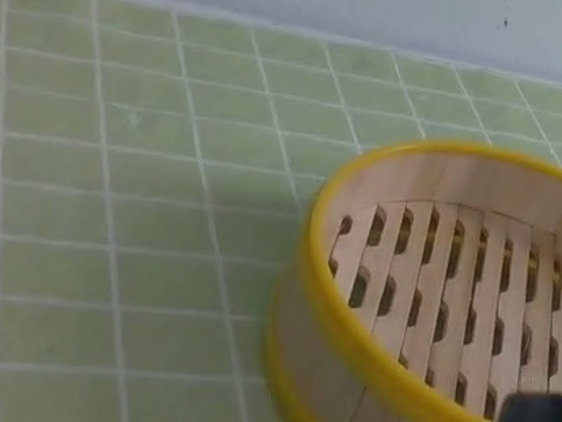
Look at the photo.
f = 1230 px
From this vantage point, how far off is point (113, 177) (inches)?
24.4
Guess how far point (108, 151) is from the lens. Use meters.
0.637
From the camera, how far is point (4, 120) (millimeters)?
631
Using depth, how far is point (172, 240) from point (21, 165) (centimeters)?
7.8
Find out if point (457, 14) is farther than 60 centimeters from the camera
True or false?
True
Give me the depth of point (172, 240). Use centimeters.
59.5
